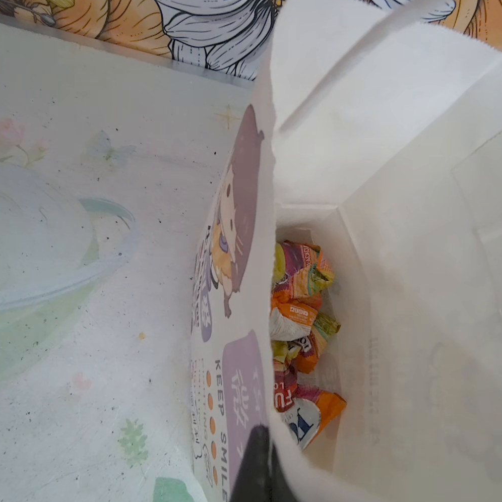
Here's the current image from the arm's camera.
Left of the end effector or right of it, where's the paper bag at (430, 140)? Reply in plain English.
=> The side of the gripper that the paper bag at (430, 140) is on is the right.
What's the camera depth reading for the paper bag at (430, 140)? Roughly is fine. Reply in plain English.
=> From the viewpoint of this photo, the paper bag at (430, 140) is 0.21 m away.
In the gripper's camera frame: up or down to point at the paper bag at (430, 140)? Reply in plain English.
=> The gripper, to aim squarely at the paper bag at (430, 140), must move in the image up.
